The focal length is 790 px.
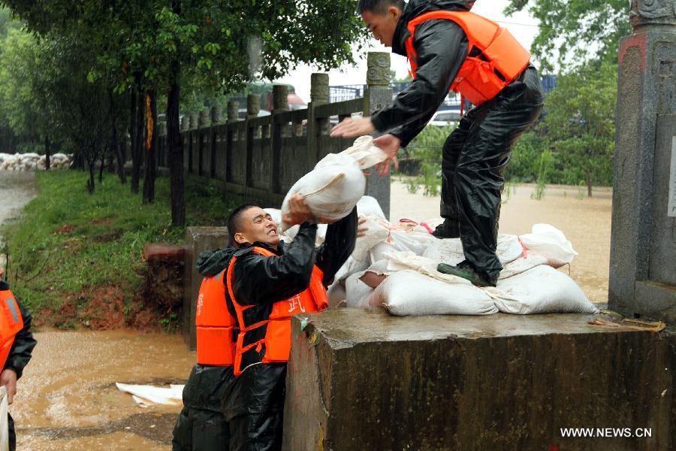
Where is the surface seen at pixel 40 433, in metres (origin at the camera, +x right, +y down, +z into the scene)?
(-2.25, 1.57, 5.98)

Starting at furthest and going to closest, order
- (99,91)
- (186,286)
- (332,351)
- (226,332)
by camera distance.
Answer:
1. (99,91)
2. (186,286)
3. (226,332)
4. (332,351)

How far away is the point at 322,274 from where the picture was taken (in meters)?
3.99

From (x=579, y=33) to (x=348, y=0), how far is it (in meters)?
17.1

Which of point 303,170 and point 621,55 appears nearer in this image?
point 621,55

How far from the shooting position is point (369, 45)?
43.9 feet

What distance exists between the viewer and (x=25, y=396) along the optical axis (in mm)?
6844

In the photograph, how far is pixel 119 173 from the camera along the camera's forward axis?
78.9 ft

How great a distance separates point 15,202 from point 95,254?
12.8m

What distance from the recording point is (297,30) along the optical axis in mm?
11609

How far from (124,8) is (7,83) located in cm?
2928

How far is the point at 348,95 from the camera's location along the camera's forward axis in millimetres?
33375

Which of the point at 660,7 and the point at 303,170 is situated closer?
the point at 660,7

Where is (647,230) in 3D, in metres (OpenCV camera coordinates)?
(1.75, 0.03, 4.45)

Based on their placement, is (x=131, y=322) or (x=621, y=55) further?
(x=131, y=322)

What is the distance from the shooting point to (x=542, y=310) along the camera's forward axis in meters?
3.84

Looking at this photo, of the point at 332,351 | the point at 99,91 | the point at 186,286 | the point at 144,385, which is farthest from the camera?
the point at 99,91

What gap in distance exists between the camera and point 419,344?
10.3 feet

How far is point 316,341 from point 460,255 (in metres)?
1.51

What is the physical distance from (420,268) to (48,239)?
9.60 metres

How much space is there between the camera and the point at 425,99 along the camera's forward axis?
368 centimetres

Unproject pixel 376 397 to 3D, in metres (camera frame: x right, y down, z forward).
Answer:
(0.15, 0.67, 3.09)

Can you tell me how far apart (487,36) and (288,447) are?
7.13ft
